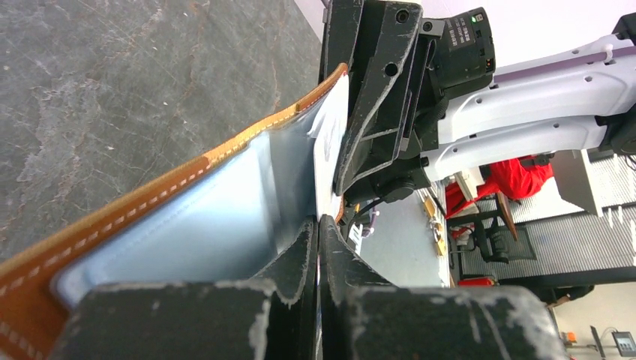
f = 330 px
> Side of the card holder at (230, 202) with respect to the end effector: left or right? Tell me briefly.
Compared with the jaws, the card holder at (230, 202) is off to the left.
